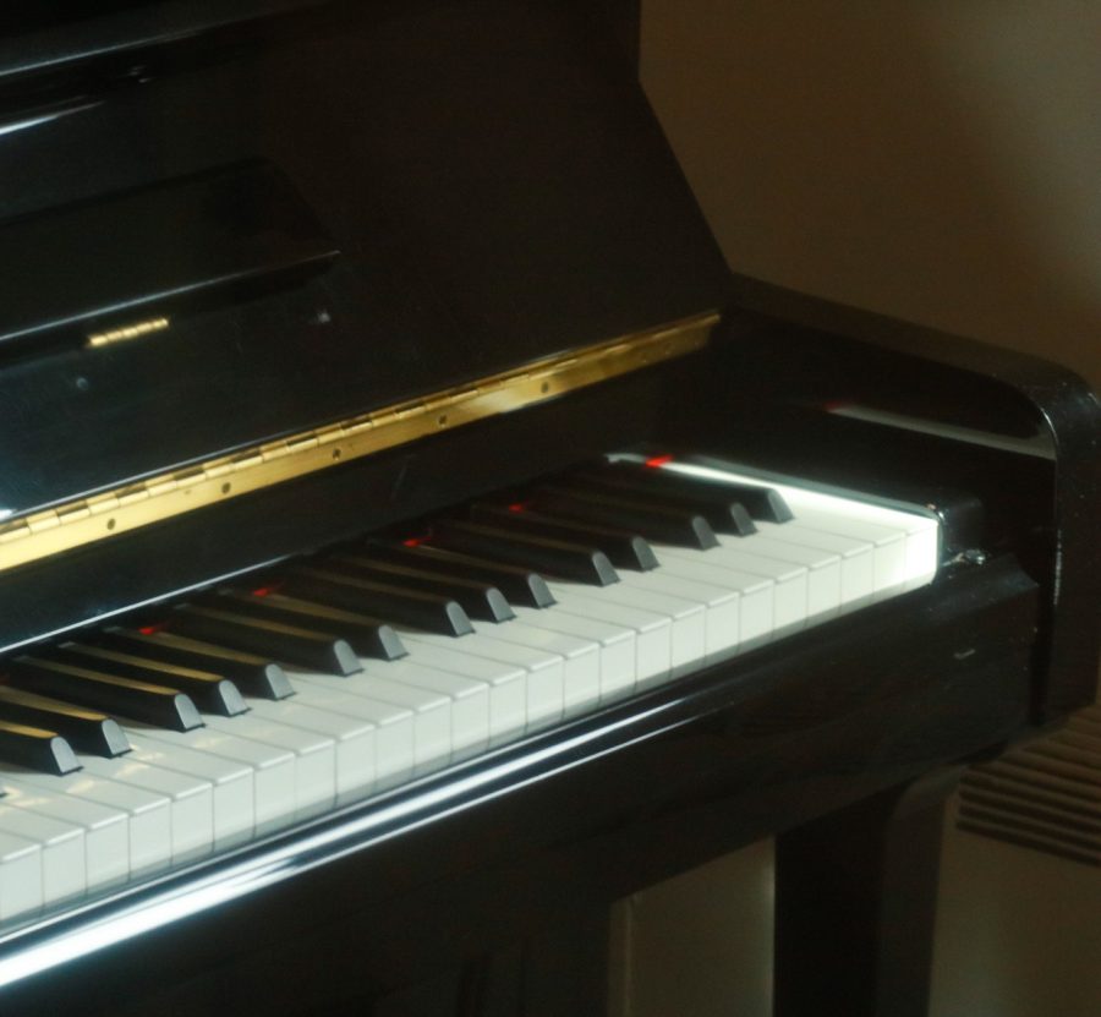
1. Which object, the black piano key seen at [155, 674] or the white piano key seen at [859, 526], has more distance to the camera?
The white piano key.
2. how far away is the brass accent strip seen at [126, 333] from the camera in this shot
(Unit: metres)
1.28 m.
3. Not the pixel distance, the real one: how far is the white piano key seen at [859, 526] from the black piano key seen at [155, 674], in metres?
0.34 m.
